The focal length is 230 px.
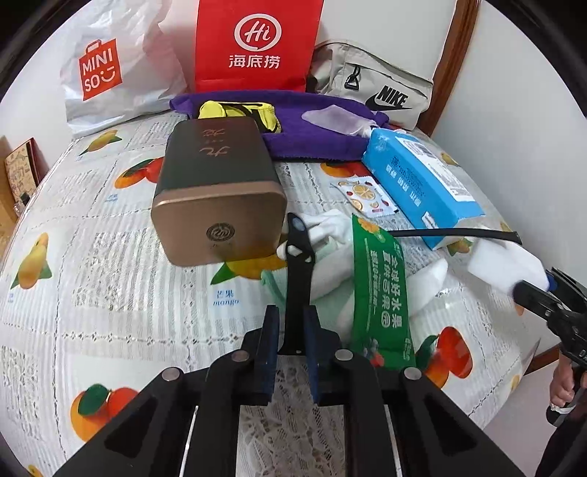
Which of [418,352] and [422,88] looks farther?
[422,88]

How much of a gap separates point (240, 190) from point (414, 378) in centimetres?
11.9

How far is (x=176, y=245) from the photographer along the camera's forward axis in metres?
0.13

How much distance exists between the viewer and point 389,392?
0.06 meters

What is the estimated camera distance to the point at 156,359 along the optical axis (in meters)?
0.11

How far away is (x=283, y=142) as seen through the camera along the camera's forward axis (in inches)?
8.76

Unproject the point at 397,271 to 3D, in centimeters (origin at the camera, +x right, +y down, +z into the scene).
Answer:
(8.2, 1.3, 15.7)

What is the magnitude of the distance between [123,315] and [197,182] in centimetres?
10.2

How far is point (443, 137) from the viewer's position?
0.57 m

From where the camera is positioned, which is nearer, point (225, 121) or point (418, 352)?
point (418, 352)

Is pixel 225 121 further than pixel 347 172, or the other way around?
pixel 347 172

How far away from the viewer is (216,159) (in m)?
0.13

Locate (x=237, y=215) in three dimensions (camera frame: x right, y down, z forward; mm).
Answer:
(-31, -23, 128)

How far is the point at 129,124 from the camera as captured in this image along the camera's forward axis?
0.27m

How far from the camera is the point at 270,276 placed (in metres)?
0.15

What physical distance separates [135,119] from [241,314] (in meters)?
0.41

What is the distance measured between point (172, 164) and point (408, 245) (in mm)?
218

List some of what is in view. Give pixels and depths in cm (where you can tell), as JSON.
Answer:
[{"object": "foam block", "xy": [506, 264]}, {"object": "fruit sachet", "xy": [367, 196], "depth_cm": 23.4}, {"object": "flat black clip", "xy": [296, 264], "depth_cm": 13.2}, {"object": "green packet", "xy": [382, 290], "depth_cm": 14.0}, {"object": "purple towel", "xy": [312, 132]}, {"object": "Miniso bag", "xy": [110, 73]}]
